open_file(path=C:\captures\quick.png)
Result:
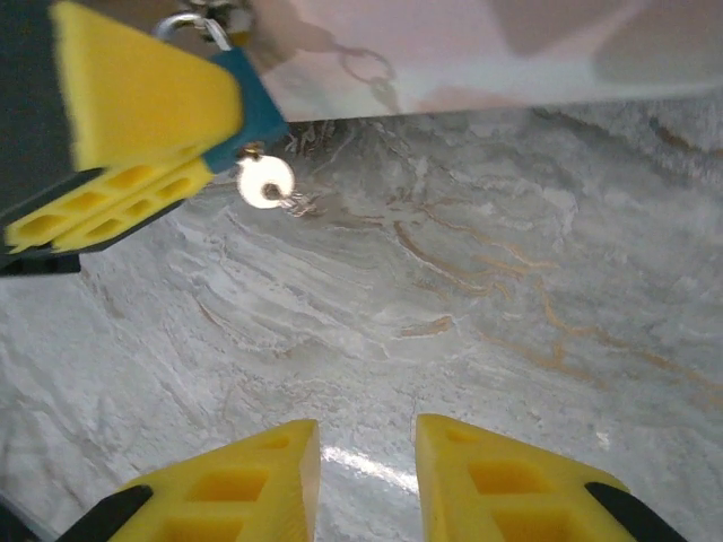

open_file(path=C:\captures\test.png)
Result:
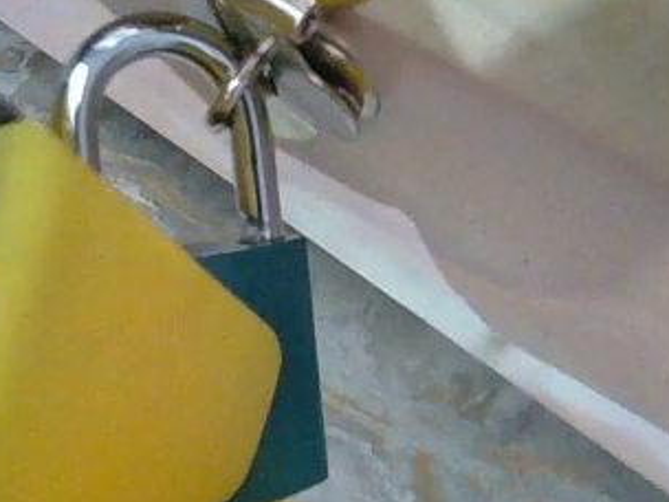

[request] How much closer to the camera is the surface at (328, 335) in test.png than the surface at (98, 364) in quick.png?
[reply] 14.6 cm
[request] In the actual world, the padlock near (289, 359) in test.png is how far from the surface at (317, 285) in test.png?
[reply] 8.3 cm
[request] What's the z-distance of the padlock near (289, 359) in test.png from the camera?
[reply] 8.5 cm
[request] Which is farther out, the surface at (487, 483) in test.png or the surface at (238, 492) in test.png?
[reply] the surface at (487, 483) in test.png
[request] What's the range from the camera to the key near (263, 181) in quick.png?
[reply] 11.3 cm
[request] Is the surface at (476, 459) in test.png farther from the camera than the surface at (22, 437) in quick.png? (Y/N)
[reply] N
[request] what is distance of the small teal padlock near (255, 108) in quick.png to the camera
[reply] 11.3 cm
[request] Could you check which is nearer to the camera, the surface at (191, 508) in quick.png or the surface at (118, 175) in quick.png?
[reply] the surface at (191, 508) in quick.png
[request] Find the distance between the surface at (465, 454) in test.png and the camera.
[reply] 15.9 cm
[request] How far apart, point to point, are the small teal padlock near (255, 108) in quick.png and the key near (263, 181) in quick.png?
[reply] 1.9 cm
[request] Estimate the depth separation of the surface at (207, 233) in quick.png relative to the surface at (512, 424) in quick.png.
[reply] 9.6 cm
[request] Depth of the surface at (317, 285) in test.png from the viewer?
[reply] 16.8 cm
